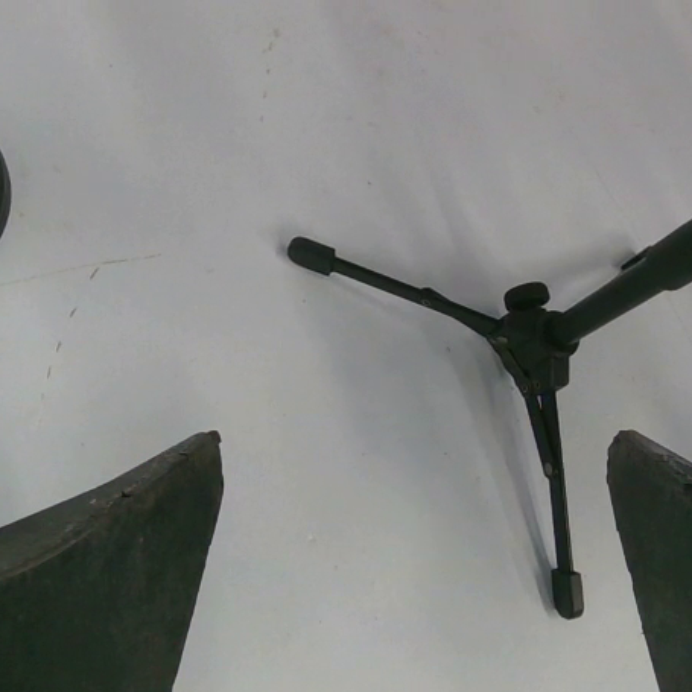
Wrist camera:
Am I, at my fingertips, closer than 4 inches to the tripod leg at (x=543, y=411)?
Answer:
no
